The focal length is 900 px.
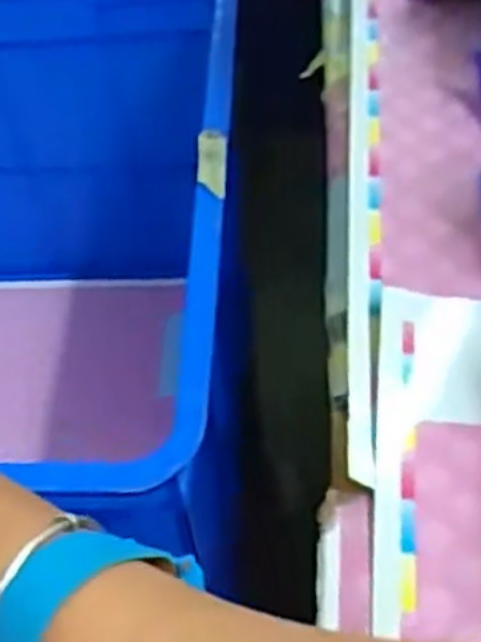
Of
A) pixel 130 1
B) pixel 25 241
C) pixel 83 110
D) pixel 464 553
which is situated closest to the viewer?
pixel 464 553

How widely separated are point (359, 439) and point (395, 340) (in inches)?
1.69

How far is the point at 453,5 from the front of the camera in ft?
1.572

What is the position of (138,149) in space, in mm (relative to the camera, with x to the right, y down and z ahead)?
(-93, -154, 821)

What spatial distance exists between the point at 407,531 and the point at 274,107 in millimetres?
1100

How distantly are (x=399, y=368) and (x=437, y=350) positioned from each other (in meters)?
0.016

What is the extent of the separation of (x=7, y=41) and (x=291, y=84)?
0.591m

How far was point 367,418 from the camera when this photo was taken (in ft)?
1.103

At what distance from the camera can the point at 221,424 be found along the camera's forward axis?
0.890m

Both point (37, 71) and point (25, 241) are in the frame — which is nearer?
point (37, 71)

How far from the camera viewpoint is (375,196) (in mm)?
405

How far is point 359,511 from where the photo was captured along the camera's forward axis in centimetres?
31.7

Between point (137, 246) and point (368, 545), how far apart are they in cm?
64.8

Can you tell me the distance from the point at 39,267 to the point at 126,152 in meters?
0.215

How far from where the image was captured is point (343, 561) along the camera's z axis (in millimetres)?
309

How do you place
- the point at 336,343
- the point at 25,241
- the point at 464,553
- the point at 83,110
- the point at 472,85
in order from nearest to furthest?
the point at 464,553, the point at 336,343, the point at 472,85, the point at 83,110, the point at 25,241

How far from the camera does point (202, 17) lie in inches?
29.46

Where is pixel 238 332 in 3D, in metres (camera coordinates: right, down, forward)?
(-0.003, 0.012, 0.879)

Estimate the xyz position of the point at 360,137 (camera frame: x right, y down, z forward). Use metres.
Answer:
(0.055, -0.084, 0.427)

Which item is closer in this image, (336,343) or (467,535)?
(467,535)

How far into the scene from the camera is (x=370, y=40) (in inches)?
18.48

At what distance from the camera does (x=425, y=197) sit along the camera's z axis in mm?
398

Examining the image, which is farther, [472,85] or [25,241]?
[25,241]
